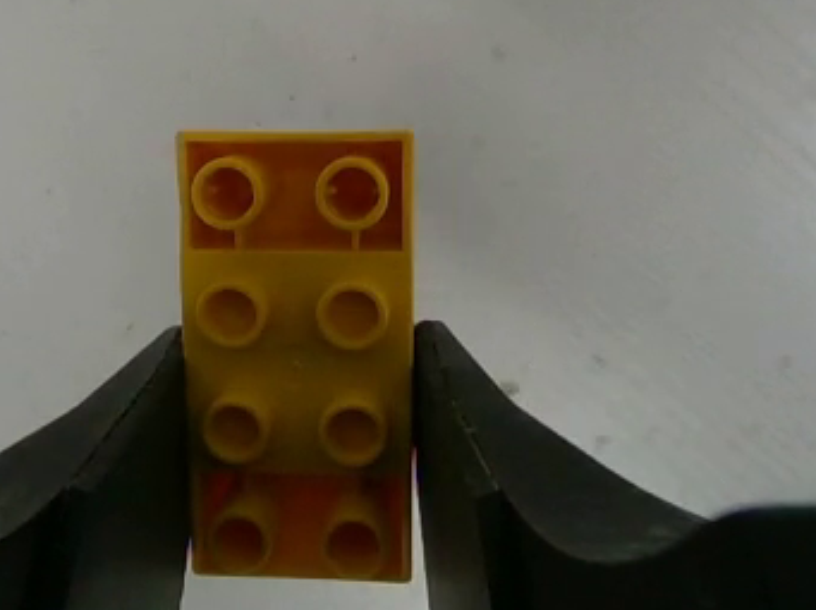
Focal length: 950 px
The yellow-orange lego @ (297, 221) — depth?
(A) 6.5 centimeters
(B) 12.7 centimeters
(B) 12.7 centimeters
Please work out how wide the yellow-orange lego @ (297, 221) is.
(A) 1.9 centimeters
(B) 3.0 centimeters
(B) 3.0 centimeters
